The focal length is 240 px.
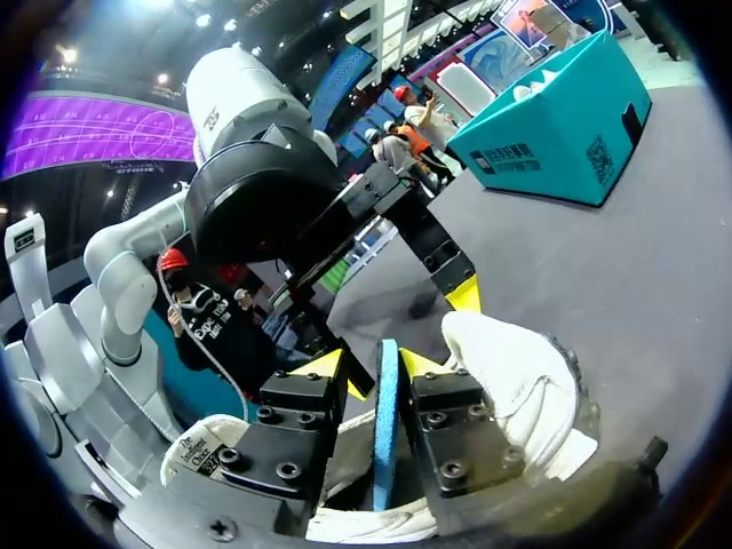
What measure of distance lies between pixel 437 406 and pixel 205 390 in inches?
95.71

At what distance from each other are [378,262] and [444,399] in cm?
76.0

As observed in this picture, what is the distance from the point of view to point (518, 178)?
322 mm

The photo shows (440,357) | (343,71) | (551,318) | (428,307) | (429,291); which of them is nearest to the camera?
(551,318)

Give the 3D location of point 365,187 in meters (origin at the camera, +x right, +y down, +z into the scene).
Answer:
(-0.003, -0.040, 0.123)

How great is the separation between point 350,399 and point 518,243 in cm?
32.2

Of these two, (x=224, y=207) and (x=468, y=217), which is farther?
(x=468, y=217)

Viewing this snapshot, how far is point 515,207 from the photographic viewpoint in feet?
1.130

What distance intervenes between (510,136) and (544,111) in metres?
0.097

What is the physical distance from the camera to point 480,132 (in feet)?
1.007

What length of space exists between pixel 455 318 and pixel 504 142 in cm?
30.0

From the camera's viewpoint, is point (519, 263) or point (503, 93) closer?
point (519, 263)

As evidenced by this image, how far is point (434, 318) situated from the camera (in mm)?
322

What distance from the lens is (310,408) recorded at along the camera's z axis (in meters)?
0.072

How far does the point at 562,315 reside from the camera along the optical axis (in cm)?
15.5

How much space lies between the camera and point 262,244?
0.381ft

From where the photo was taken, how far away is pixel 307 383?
0.081 metres

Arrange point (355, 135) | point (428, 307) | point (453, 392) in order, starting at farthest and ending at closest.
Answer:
point (355, 135), point (428, 307), point (453, 392)

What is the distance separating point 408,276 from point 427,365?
0.426 m

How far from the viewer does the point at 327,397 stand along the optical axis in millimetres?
76

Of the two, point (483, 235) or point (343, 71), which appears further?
point (343, 71)

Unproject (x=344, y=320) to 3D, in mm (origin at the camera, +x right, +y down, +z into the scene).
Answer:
(-72, 155, 641)

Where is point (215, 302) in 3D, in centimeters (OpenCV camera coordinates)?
(-89.9, 22.6, 118.1)
